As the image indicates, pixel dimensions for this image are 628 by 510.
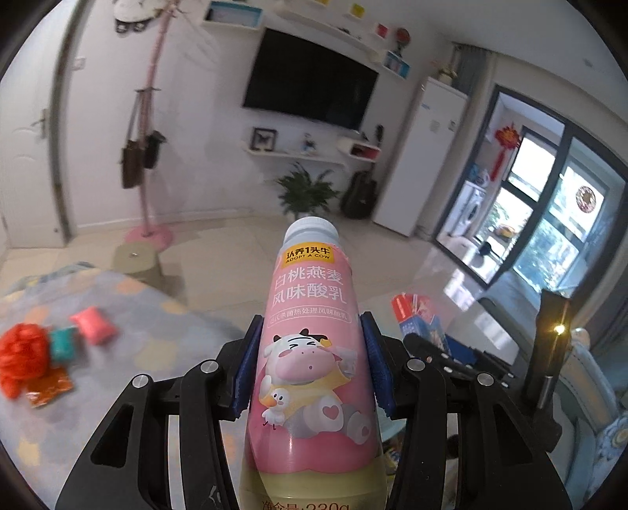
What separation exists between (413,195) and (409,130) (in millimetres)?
650

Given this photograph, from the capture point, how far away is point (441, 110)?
1670 millimetres

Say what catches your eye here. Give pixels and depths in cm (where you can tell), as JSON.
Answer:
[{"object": "crumpled orange bag", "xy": [22, 355]}, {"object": "patterned round table", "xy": [165, 345], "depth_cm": 24.7}, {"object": "coat stand", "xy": [146, 208], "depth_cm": 125.6}, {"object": "pink packet", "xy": [92, 330]}, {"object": "pink yogurt-drink bottle", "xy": [314, 353], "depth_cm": 8.0}, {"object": "teal packet", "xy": [63, 343]}]

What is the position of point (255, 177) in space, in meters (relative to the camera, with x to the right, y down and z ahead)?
(-0.455, -0.639, 1.778)

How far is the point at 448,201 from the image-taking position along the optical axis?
2.300 meters

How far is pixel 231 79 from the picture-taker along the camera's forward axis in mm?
1182

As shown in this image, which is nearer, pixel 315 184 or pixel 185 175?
pixel 185 175

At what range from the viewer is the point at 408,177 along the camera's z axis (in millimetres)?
2115

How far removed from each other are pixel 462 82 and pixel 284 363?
290.5cm

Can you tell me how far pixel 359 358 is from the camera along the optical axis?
8.6cm

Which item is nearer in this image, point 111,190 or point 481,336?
point 481,336

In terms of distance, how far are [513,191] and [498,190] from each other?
10.32 inches

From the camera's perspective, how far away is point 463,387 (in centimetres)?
6.7

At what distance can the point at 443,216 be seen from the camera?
2.419 metres

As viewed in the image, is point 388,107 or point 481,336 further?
point 388,107

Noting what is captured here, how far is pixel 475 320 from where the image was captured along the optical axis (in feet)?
3.407

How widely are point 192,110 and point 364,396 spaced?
1720 millimetres

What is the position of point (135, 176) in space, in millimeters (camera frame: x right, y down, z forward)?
(-976, -456, 998)
